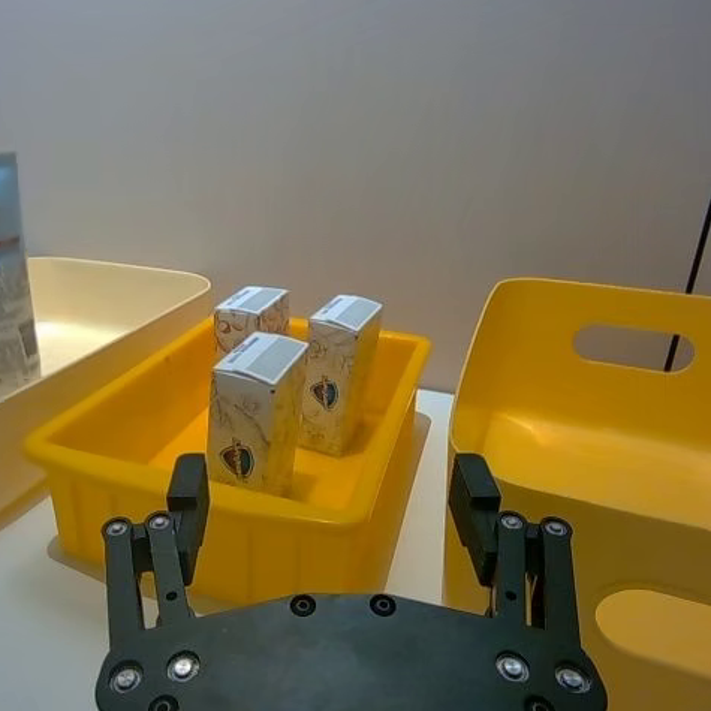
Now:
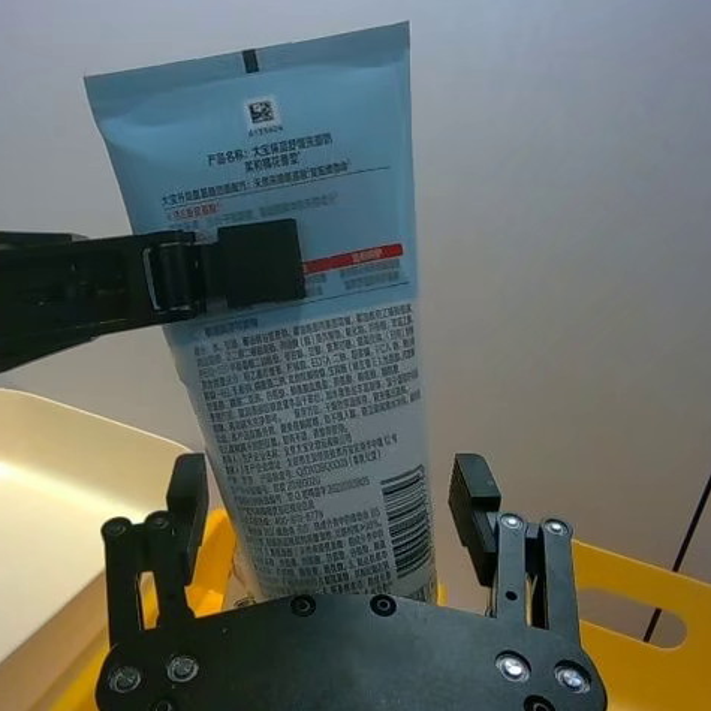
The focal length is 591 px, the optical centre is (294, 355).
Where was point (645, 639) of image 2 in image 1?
[662, 369]
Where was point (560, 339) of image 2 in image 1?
[524, 72]
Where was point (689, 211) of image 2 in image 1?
out of view
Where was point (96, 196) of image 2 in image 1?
[65, 52]
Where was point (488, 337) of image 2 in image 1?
[450, 91]
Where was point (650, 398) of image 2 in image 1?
[632, 114]
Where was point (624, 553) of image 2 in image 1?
[629, 289]
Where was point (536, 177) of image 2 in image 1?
out of view
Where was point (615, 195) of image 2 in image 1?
out of view
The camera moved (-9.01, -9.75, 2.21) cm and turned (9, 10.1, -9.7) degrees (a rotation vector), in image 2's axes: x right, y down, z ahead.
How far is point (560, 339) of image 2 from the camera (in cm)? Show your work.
In image 1: (524, 72)
Lens distortion: small
Corrected for the turn = (524, 72) rotated by (-9, -10.1, 9.7) degrees = (434, 220)
Shift in x = 434 - 560 = -126 px
Pixels from centre = 434 - 294 = 140 px
Depth = (focal length * move right - pixels from centre * move ahead) / shift = (591 * (-9.01) - 140 * 2.21) / (-126) = (-5324.91 - 309.4) / (-126) = -5634.31 / (-126) = 44.7 cm
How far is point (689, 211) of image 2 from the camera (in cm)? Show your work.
In image 1: out of view, so can't triangulate
Estimated depth: about 41.6 cm
